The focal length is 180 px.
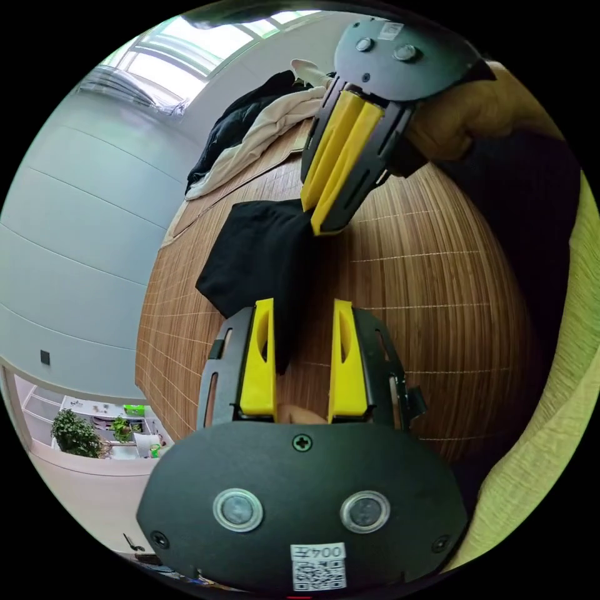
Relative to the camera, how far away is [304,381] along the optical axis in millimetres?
225

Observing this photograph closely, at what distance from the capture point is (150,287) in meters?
0.843

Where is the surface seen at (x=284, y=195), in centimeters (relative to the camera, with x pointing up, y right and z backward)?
(24.4, -4.1, -35.2)

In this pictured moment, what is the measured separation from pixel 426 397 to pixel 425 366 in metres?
0.035

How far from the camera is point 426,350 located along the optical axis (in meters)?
0.163

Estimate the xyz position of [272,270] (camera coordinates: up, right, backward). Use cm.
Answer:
(5.2, -4.5, -26.0)

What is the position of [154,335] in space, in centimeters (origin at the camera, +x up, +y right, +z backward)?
(-14.5, -70.6, -66.2)

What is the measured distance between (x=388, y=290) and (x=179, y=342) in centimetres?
57.6

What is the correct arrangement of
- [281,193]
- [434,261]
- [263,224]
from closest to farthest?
[434,261]
[263,224]
[281,193]

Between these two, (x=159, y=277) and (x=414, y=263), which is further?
(x=159, y=277)

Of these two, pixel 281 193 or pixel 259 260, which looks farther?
pixel 281 193

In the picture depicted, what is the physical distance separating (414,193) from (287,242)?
0.207 metres

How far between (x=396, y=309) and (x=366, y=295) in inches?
1.62

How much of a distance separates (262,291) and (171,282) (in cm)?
67.2

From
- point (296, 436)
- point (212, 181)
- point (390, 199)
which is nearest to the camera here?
point (296, 436)

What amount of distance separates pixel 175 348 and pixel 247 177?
2.010ft

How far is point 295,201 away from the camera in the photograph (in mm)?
281

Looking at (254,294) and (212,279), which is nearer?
(254,294)

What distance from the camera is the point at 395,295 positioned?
7.59 inches

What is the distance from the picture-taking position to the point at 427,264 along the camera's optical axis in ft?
0.587

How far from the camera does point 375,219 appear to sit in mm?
225

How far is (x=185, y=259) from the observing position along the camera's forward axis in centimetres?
60.2

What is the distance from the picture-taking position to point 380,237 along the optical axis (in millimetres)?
217
